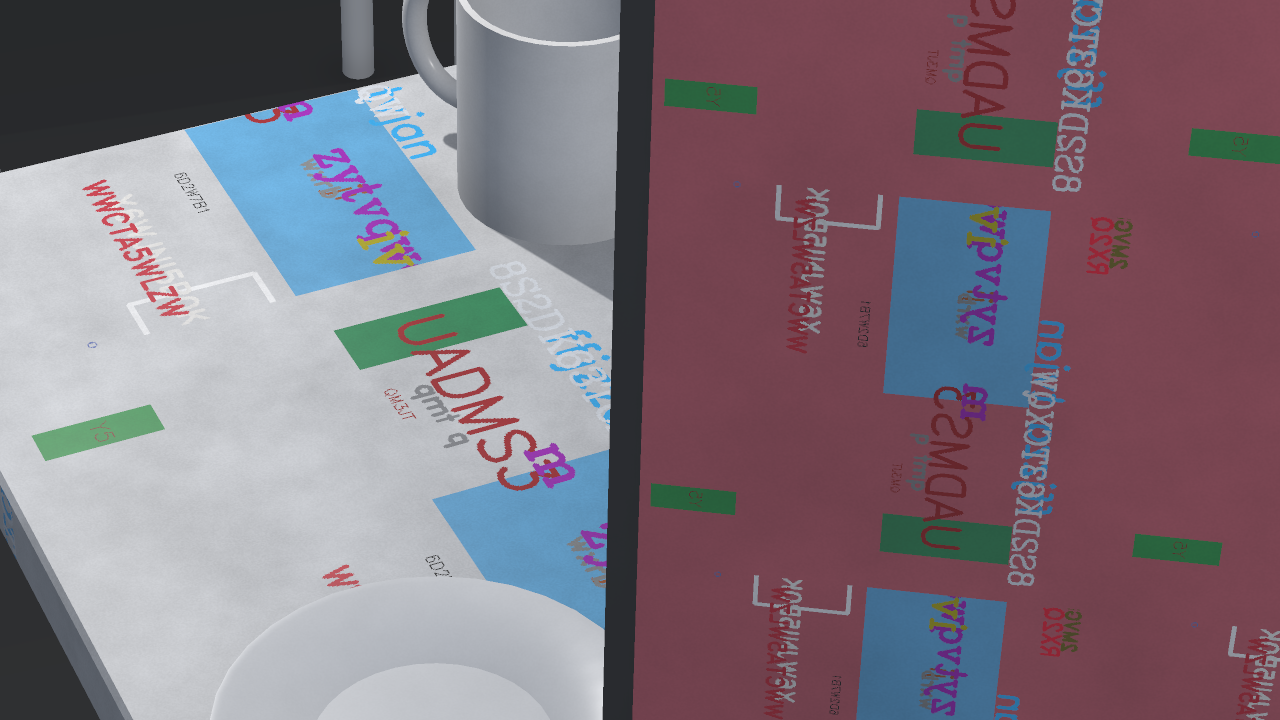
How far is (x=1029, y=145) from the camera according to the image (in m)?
0.955

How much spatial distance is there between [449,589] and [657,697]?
20.1cm

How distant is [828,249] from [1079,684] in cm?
16.6

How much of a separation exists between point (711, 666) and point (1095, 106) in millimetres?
226

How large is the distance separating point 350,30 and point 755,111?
2.294m

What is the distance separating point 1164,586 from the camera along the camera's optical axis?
1.038m

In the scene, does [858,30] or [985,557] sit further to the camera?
[985,557]

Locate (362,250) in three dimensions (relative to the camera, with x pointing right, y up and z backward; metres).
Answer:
(-0.110, 0.043, -1.457)

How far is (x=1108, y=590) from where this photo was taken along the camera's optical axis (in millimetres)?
1042

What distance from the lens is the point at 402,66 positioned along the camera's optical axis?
327.3cm

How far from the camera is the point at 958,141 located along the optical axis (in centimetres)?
95.7

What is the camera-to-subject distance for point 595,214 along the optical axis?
145.7cm

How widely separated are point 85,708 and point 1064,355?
171.0cm

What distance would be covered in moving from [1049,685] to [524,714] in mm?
237

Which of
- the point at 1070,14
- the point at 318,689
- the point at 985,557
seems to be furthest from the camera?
the point at 318,689

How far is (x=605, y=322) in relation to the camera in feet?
4.670

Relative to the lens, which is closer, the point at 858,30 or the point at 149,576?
the point at 858,30

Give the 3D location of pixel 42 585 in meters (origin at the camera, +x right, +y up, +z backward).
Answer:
(-0.213, -0.080, -1.315)

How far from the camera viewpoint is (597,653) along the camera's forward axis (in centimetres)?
125.3

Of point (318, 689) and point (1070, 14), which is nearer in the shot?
point (1070, 14)

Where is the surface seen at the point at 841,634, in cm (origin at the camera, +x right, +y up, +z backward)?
(5.8, -7.9, -106.5)

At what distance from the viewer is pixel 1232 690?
41.66 inches

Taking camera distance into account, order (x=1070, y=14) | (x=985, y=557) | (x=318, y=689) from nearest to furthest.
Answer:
(x=1070, y=14) → (x=985, y=557) → (x=318, y=689)
